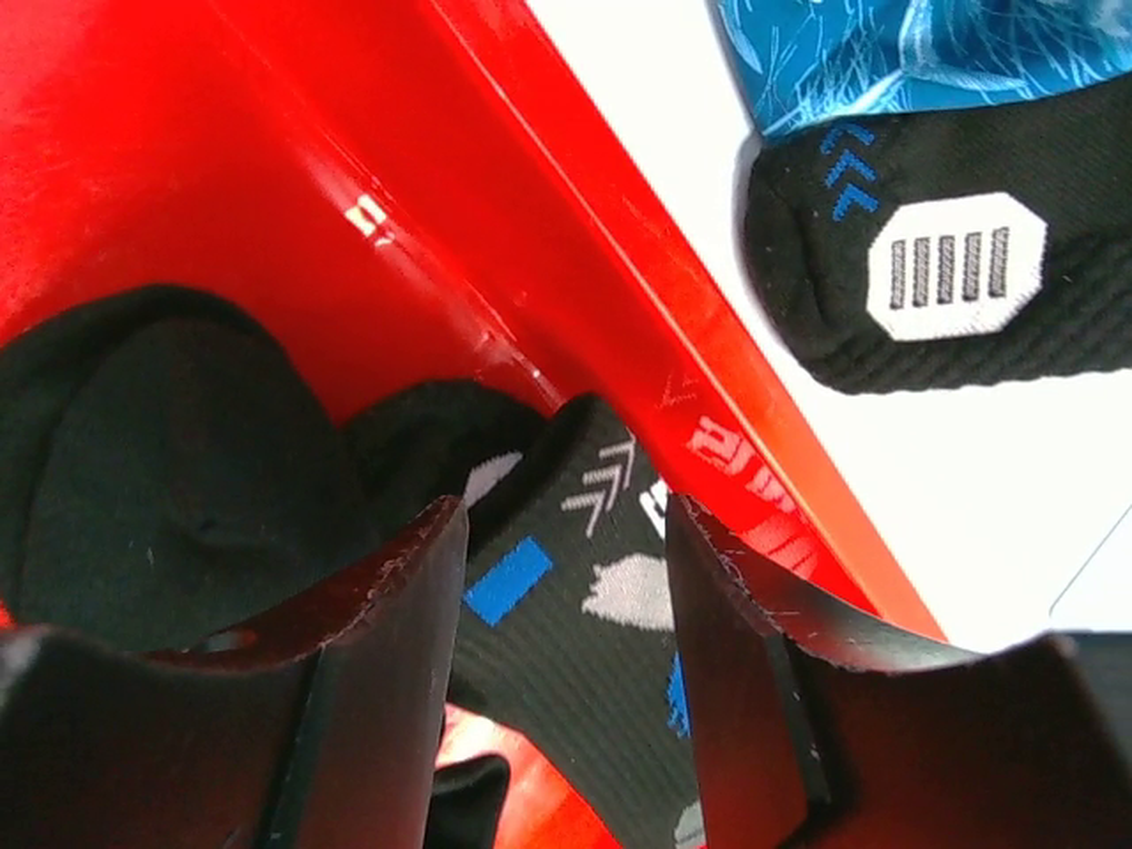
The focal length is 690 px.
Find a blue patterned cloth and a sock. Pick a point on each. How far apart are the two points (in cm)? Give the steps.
Blue patterned cloth: at (819, 61), depth: about 18.6 cm
Sock: at (941, 248), depth: about 20.0 cm
Difference across the image: about 6.4 cm
Depth difference = 20.0 - 18.6 = 1.4 cm
Total distance = sqrt(difference across the image^2 + depth difference^2) = sqrt(6.4^2 + 1.4^2) = 6.6 cm
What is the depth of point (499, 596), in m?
0.17
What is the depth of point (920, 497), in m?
0.31
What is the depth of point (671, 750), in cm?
21.8
